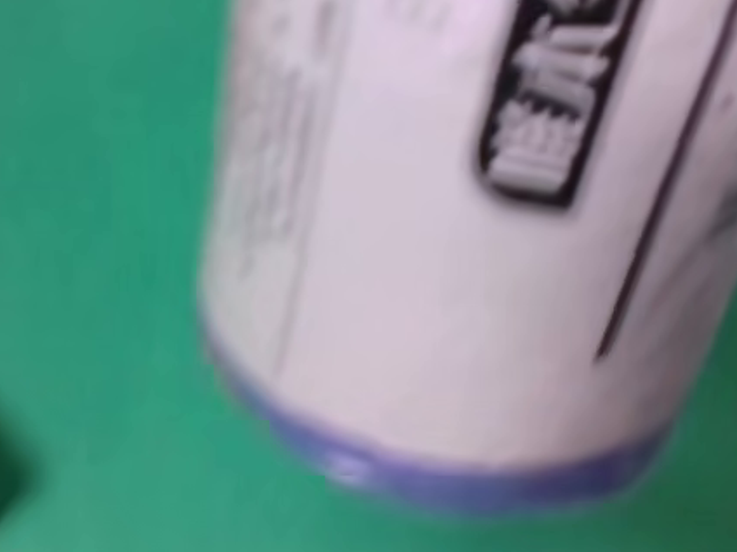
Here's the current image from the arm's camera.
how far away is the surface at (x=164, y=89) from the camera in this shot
Around 36.6 cm

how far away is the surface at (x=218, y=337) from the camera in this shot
Around 11.8 cm

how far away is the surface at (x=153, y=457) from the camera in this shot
Around 31.7 cm

